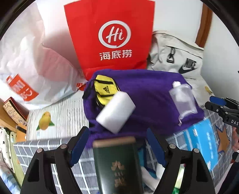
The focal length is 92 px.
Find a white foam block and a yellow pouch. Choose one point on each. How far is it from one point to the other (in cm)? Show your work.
White foam block: at (115, 112), depth ≈ 17.9 cm
Yellow pouch: at (105, 89), depth ≈ 25.0 cm
Gap in the image plane ≈ 6.3 cm
Depth gap = 25.0 - 17.9 = 7.1 cm
Straight-line distance = sqrt(gap in the image plane^2 + depth gap^2) = sqrt(6.3^2 + 7.1^2) = 9.5 cm
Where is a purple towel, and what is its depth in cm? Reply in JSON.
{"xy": [149, 89], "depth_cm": 28.5}
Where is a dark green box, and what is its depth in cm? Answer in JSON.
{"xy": [118, 166], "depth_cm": 12.7}
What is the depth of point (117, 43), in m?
0.21
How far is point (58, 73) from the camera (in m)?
0.20
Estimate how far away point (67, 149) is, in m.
0.07
